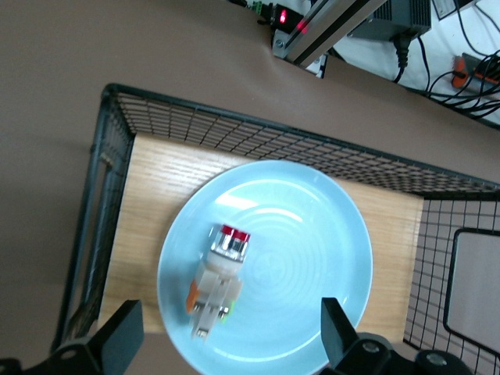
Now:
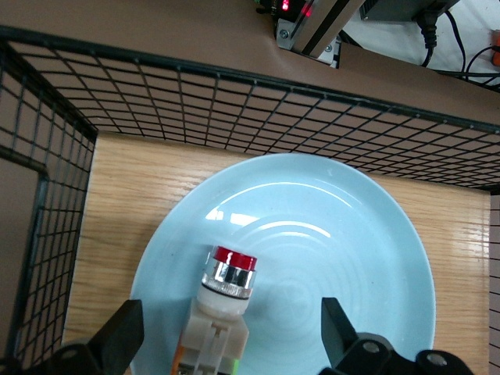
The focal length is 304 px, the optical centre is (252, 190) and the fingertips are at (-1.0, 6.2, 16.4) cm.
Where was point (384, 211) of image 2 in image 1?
[344, 207]
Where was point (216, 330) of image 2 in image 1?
[221, 281]
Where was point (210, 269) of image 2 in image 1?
[217, 240]
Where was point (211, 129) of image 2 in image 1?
[225, 139]
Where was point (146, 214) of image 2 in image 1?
[169, 197]
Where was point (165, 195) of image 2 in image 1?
[184, 184]
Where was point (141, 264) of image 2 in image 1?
[168, 234]
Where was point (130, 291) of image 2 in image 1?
[160, 252]
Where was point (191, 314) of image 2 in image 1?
[204, 269]
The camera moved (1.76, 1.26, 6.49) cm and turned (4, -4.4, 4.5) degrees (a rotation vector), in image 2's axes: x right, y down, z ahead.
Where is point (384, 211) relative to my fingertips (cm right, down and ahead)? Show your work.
Same point in image 1: (344, 207)
Lens distortion: small, but the point shifts too little to triangulate reliably
Estimated depth ≈ 20.3 cm
Right of the camera = (x − centre x) × depth ÷ focal length = (384 − 252) × 20.3 ÷ 304 = 8.8 cm
Down from the camera = (y − centre y) × depth ÷ focal length = (211 − 190) × 20.3 ÷ 304 = 1.4 cm
Offset = (right, down, depth) − fingertips = (8.8, 1.4, 20.3) − (-1.0, 6.2, 16.4) = (9.8, -4.8, 3.9) cm
Between the fingers? no
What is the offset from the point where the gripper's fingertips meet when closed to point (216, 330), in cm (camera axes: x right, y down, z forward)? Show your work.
Same point in image 1: (221, 281)
Lens distortion: small
Without the rotation = (221, 281) rotated by (-4, 4.4, -4.5) degrees = (252, 306)
Shift in x = 252 − 216 = 36 px
Pixels from centre = 252 − 252 = 0 px
Depth = (focal length × move right − pixels from centre × move ahead) ÷ shift = (304 × 1.76 − 0 × 6.49) ÷ 36 = (535.04 − 0) ÷ 36 = 535.04 ÷ 36 = 14.9 cm
Right of the camera = (x − centre x) × depth ÷ focal length = (216 − 252) × 14.9 ÷ 304 = -1.8 cm
Down from the camera = (y − centre y) × depth ÷ focal length = (330 − 190) × 14.9 ÷ 304 = 6.9 cm
Offset = (right, down, depth) − fingertips = (-1.8, 6.9, 14.9) − (-1.0, 6.2, 16.4) = (-0.8, 0.7, -1.5) cm
Between the fingers? yes
